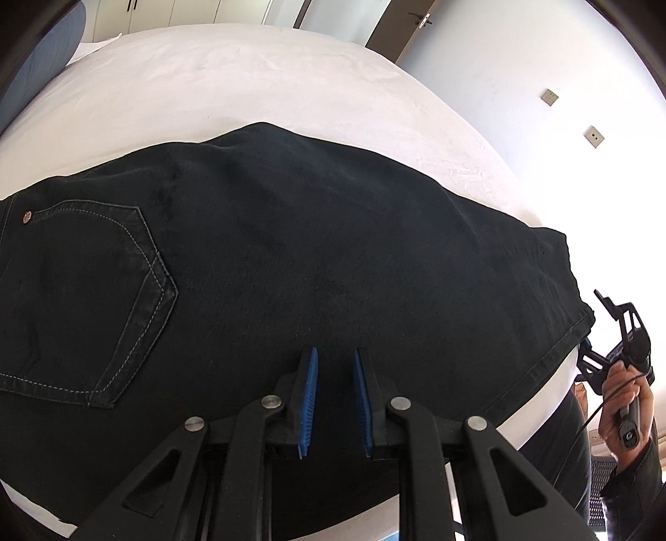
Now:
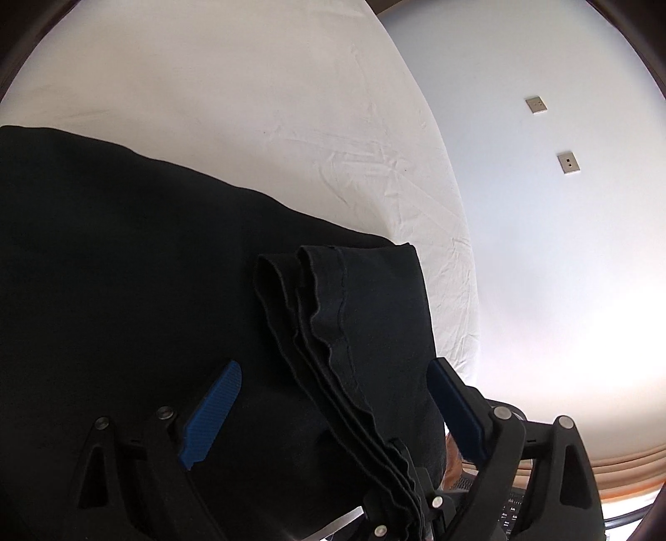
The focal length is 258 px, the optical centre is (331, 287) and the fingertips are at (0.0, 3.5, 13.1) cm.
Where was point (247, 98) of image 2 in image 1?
[389, 140]
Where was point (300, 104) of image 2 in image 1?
[417, 143]
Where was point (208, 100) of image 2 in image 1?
[369, 141]
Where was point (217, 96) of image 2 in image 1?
[373, 139]
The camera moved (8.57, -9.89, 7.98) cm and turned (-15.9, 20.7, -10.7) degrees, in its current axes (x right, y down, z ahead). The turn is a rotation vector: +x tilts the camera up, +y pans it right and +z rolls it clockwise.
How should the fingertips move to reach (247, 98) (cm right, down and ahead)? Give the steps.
Same point in image 1: (389, 140)
Lens distortion: too large to triangulate
Depth by eye ≈ 15.2 cm
Right of the camera ≈ -6.5 cm
Down from the camera ≈ -14.6 cm
From the fingertips = (right, down, depth) - fingertips = (-6.5, -14.6, 15.2) - (0.0, 3.5, 13.1) = (-6.5, -18.1, 2.1) cm
Would closing now pinch that exact spot? no
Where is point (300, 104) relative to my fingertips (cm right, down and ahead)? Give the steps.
Same point in image 1: (417, 143)
Lens distortion: too large to triangulate
Depth by eye ≈ 19.2 cm
Right of the camera ≈ -2.9 cm
Down from the camera ≈ -16.9 cm
From the fingertips = (right, down, depth) - fingertips = (-2.9, -16.9, 19.2) - (0.0, 3.5, 13.1) = (-2.9, -20.4, 6.1) cm
Would closing now pinch that exact spot? no
